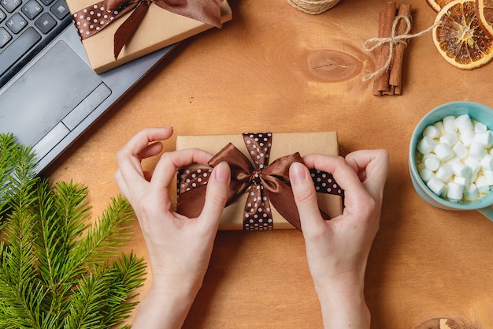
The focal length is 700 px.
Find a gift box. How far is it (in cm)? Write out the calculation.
Pixel: (258, 177)
Edge pixels: (176, 179), (331, 176)
Size in pixels = sqrt((331 - 176)**2 + (179 - 176)**2) = 155 px
Real size ~ 16.3 cm
Depth = focal length * real size / size in pixels = 700 * 16.3 / 155 = 73.6 cm
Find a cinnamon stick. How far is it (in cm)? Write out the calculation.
Pixel: (398, 50)
Edge pixels: (394, 94), (404, 4)
Size in pixels = sqrt((404 - 394)**2 + (94 - 4)**2) = 91 px
Real size ~ 10.1 cm
Depth = focal length * real size / size in pixels = 700 * 10.1 / 91 = 77.7 cm
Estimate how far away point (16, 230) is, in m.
0.735
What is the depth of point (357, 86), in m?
0.797
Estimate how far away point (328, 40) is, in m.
0.804
